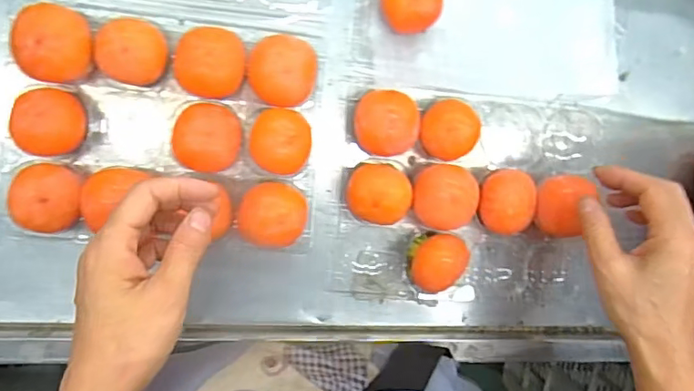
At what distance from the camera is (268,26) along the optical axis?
1.299 ft

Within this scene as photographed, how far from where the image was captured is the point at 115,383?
26.2cm

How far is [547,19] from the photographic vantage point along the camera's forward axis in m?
0.443

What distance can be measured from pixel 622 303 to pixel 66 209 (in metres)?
0.376

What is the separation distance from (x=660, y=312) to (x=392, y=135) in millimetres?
211

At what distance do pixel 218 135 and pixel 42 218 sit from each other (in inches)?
5.03

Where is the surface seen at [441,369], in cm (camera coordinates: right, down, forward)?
(6.8, 12.6, 39.3)

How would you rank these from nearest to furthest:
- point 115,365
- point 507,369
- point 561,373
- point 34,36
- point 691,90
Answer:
point 115,365 < point 34,36 < point 691,90 < point 561,373 < point 507,369

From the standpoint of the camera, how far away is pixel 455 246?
419 millimetres

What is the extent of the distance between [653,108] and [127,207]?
1.511ft

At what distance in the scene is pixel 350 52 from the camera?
417 millimetres

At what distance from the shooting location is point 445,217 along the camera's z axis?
414 millimetres

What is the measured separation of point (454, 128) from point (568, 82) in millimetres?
125

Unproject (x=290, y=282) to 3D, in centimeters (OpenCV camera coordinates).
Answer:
(-4.6, 7.1, 44.3)

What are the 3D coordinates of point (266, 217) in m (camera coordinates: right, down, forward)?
(-0.058, 0.016, 0.384)

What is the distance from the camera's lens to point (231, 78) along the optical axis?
38.3cm

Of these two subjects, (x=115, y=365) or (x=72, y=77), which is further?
(x=72, y=77)

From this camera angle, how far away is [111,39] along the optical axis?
351mm

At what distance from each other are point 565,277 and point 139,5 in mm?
419

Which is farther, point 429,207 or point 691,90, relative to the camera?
point 691,90

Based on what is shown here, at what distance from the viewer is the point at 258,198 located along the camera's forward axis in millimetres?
389

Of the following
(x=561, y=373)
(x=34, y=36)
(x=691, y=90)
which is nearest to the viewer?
(x=34, y=36)

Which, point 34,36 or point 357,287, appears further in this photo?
point 357,287
